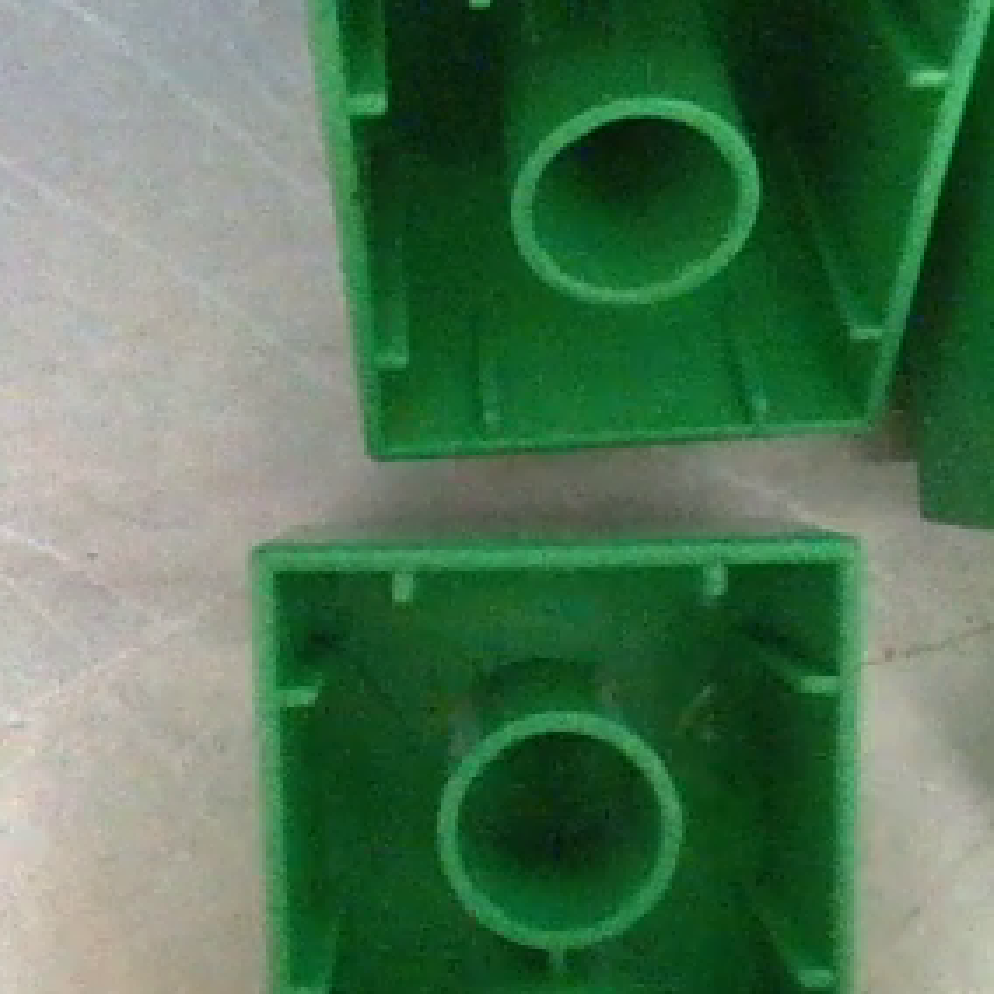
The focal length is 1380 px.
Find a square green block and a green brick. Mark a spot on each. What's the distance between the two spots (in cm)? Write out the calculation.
Square green block: pixel (565, 761), depth ≈ 8.6 cm
Green brick: pixel (649, 8), depth ≈ 7.3 cm
Offset in the image plane ≈ 4.2 cm
Depth offset = 8.6 − 7.3 = 1.3 cm
Straight-line distance = √(offset in the image plane² + depth offset²) = √(4.2² + 1.3²) = 4.4 cm
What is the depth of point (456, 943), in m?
0.086
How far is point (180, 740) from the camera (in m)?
0.093
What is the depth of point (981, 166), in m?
0.075
